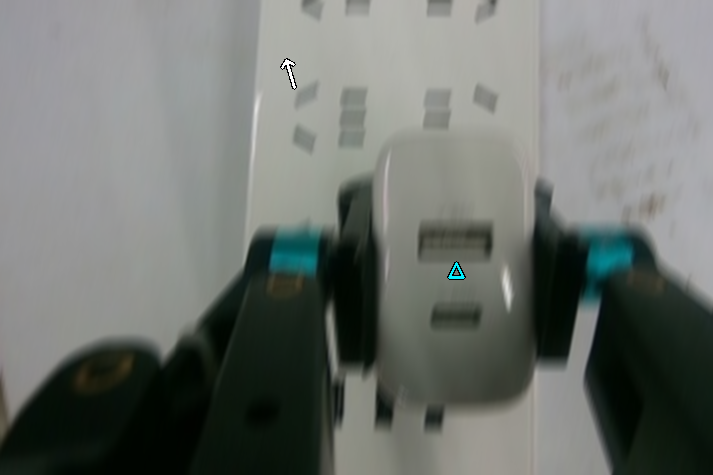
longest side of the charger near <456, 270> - 6.0 cm
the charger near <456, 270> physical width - 3.4 cm
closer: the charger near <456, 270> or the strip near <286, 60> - the charger
